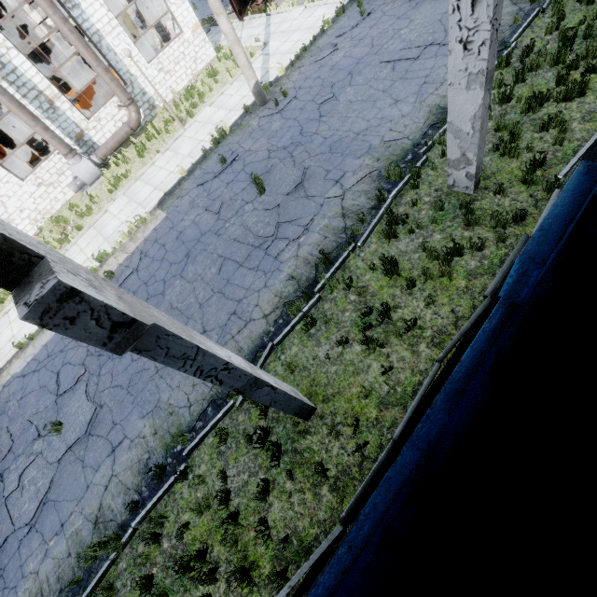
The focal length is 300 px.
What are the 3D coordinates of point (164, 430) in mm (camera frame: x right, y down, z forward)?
(-3060, 3018, 6824)

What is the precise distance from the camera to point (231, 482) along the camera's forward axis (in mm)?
5676

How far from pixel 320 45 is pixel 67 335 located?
16.3 m

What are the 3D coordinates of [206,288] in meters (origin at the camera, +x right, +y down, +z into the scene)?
(-2.63, -0.28, 8.55)

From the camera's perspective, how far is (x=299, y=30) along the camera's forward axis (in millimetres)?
14992

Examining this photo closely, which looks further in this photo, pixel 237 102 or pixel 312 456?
pixel 237 102

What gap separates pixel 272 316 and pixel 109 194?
12.5 metres

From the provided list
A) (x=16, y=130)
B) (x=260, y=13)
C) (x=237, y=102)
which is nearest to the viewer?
(x=237, y=102)

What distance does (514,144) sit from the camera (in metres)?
6.50

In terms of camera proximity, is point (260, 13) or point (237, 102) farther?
point (260, 13)

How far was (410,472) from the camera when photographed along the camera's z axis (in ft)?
7.30

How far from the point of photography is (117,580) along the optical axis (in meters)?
5.64

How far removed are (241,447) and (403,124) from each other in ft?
30.6

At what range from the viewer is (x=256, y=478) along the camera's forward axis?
554cm

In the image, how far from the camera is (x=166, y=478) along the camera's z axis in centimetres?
623

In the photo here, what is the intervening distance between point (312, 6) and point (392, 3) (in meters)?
5.64

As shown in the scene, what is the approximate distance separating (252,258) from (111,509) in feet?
21.6

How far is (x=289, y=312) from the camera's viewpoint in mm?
6574

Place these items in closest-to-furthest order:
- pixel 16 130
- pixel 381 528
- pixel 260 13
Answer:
pixel 381 528 < pixel 260 13 < pixel 16 130

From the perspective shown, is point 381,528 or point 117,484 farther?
point 117,484

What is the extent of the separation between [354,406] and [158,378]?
201 inches

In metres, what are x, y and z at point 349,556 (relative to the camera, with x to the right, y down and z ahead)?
(0.36, 1.84, 2.13)

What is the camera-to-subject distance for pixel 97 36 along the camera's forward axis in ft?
47.5
